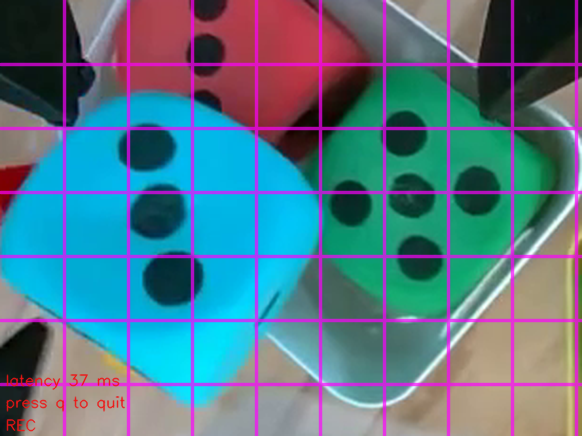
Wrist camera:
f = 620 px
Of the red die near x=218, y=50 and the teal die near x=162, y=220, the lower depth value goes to the teal die.
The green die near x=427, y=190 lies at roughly 22.5 cm from the camera.
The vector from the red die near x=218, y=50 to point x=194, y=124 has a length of 5.9 cm.
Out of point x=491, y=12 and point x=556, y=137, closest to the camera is point x=491, y=12.
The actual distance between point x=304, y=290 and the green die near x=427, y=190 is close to 9.6 cm.
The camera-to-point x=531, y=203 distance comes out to 21.6 cm.
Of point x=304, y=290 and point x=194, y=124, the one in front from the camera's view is point x=194, y=124.
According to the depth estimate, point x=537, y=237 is 21.6 cm from the camera.
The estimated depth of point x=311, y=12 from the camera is 24.0 cm.
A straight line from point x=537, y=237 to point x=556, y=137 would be 3.7 cm long.
